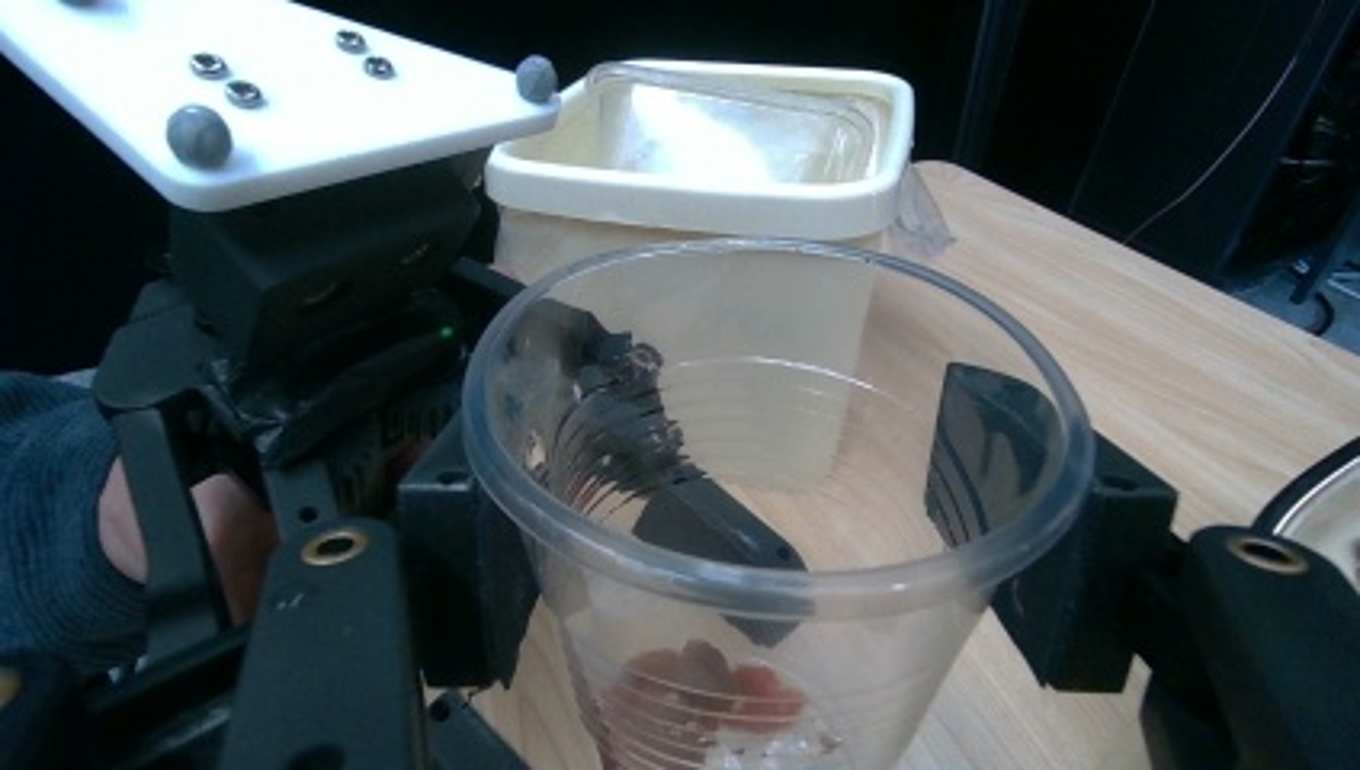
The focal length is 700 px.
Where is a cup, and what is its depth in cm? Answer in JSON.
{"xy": [781, 441], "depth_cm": 14.1}
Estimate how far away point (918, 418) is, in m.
0.111
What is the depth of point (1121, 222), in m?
1.373
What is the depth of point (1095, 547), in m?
0.071
